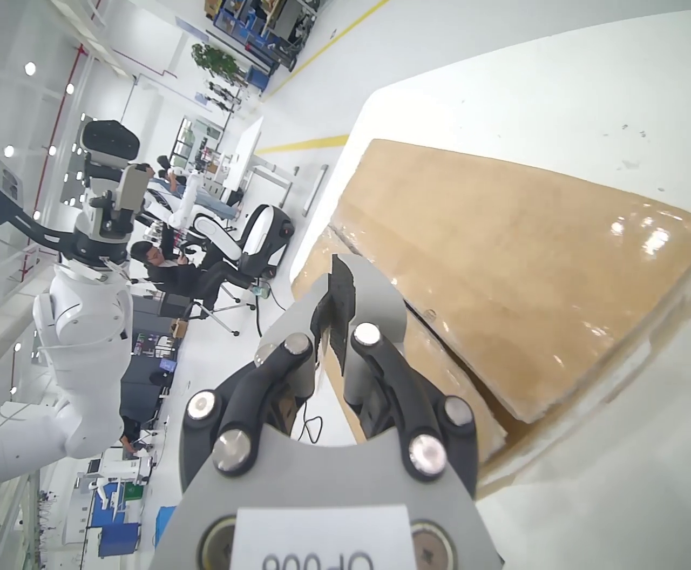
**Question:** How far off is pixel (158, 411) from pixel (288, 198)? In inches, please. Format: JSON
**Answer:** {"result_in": 204.8}

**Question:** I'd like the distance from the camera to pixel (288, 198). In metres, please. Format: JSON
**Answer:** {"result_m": 2.929}

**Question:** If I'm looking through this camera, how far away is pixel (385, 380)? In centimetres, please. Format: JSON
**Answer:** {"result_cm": 7.2}

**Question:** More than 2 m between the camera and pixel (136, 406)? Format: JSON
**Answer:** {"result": true}

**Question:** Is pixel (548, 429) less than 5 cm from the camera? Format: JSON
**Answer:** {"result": false}

